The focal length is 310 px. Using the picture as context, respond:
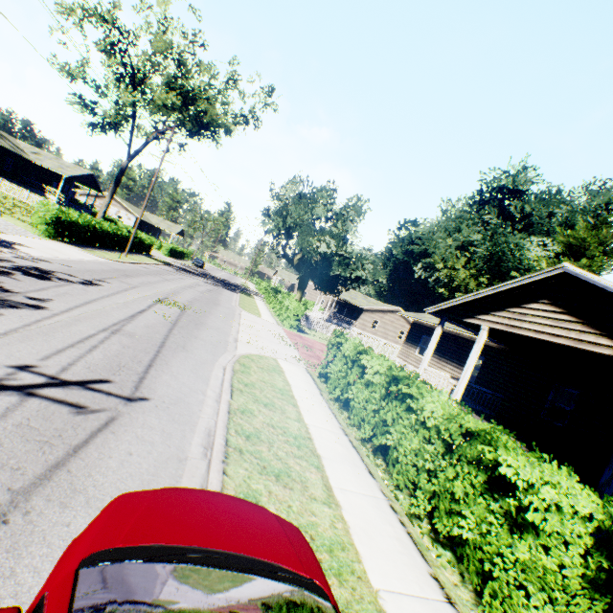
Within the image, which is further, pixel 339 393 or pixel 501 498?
pixel 339 393

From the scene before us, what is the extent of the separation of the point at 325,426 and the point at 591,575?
16.7 feet

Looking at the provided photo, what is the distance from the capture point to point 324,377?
12406 mm

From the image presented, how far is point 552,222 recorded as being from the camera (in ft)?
166

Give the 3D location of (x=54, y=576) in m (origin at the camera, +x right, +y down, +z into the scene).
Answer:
(-1.42, 1.52, 1.73)

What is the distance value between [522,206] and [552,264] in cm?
1617

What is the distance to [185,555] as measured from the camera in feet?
6.70

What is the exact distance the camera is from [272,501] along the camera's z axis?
436 centimetres

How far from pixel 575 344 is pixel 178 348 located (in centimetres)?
1139

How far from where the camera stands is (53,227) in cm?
1939

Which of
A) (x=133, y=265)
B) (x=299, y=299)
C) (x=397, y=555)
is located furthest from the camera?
(x=299, y=299)

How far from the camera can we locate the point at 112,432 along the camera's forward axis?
4594 mm

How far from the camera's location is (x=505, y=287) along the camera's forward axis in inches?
422

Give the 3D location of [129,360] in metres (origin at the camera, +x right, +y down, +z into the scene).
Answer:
(-4.15, 1.27, 7.20)

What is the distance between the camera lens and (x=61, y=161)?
45844 mm

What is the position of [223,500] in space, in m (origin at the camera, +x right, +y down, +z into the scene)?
(-0.77, 1.80, 2.84)

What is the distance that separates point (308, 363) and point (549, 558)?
11.4 m

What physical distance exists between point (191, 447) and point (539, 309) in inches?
423

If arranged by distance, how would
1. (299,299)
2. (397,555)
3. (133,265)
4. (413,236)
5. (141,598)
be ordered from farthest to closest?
(413,236)
(299,299)
(133,265)
(397,555)
(141,598)

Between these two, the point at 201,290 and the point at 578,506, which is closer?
the point at 578,506

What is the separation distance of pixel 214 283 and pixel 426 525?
117 ft

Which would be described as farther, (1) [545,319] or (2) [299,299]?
(2) [299,299]

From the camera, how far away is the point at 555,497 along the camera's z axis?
370cm
